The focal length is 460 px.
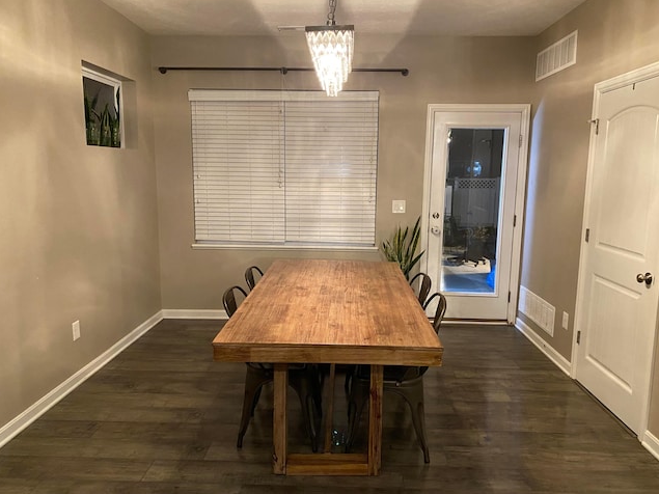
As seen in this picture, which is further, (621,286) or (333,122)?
(333,122)

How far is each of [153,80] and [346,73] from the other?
8.44 feet

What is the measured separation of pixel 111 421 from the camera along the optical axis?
2.70 metres

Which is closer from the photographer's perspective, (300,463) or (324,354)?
(324,354)

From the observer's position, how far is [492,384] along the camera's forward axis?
10.6 feet

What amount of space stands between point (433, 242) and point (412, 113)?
4.03 ft

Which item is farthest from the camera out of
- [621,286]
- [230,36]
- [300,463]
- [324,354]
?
[230,36]

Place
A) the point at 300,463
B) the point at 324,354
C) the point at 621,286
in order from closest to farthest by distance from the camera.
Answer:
the point at 324,354 < the point at 300,463 < the point at 621,286

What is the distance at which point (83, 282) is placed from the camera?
3241 millimetres

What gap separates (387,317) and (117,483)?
1488 millimetres

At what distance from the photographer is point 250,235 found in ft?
14.9

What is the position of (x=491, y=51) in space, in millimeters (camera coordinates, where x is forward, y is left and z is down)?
(4197, -1465, -1770)

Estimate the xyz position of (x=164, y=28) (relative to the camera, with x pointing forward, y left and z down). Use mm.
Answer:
(4033, 1436, -1901)

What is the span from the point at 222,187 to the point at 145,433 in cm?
249

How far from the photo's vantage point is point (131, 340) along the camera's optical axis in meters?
3.95

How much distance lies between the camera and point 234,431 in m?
2.60

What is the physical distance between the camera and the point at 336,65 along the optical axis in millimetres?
2406

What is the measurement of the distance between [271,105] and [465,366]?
2862mm

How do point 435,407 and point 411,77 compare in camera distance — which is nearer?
point 435,407

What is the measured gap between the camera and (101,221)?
345 cm

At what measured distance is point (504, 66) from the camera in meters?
4.21

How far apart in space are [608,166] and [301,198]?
8.36 feet

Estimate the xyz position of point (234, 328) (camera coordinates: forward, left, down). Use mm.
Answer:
(2057, 423, 361)
